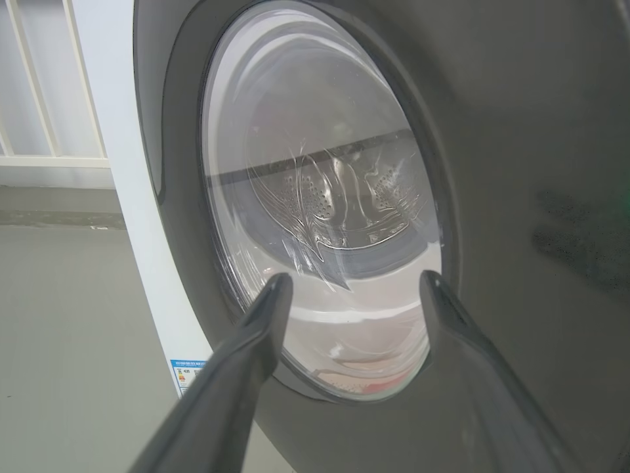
From this vantage point, how far off is pixel (19, 359) in metres? -> 0.730 m
Are the camera and pixel (63, 222) separated by more than 0.59 m? -> yes
Is pixel (104, 357) further away from the camera than pixel (79, 288)? -> no
At what distance from the camera does pixel (5, 395) appear in metres? -> 0.652 m
From where this photo was taken, how far away is pixel (105, 69) in metres? -> 0.341 m
Estimate the true distance between pixel (104, 357) and pixel (4, 385). Use metres. -> 0.175 m
What's the camera depth reading for pixel (4, 385) in metres? -> 0.672 m
